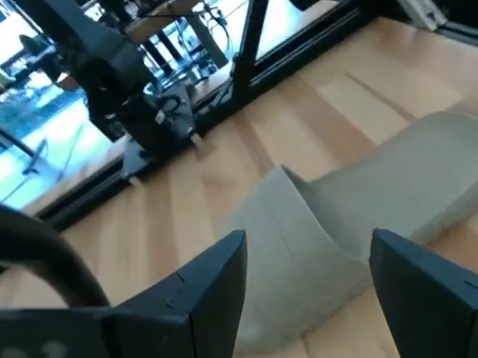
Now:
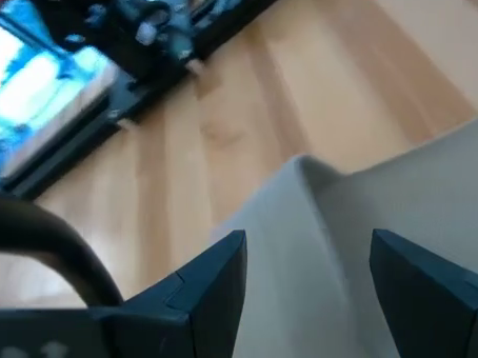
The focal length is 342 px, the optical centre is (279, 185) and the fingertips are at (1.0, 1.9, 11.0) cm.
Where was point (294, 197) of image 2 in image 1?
[286, 196]
